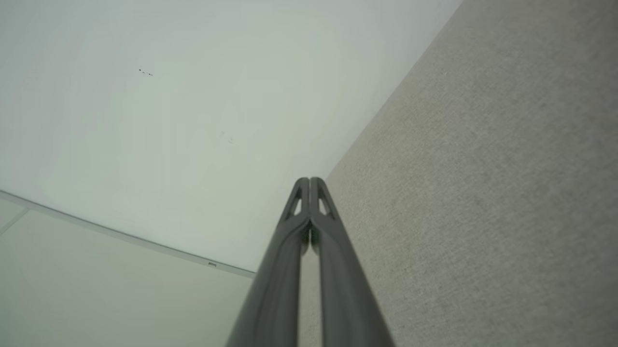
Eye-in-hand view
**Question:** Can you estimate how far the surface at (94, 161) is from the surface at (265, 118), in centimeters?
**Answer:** 58.0 cm.

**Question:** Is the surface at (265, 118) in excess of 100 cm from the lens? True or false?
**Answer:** False.

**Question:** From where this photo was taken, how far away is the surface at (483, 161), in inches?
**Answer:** 7.3 in.

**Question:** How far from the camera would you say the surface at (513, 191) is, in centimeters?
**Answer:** 15.6 cm.

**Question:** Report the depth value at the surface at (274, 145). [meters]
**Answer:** 0.689 m.

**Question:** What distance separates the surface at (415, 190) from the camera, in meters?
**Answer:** 0.239 m.

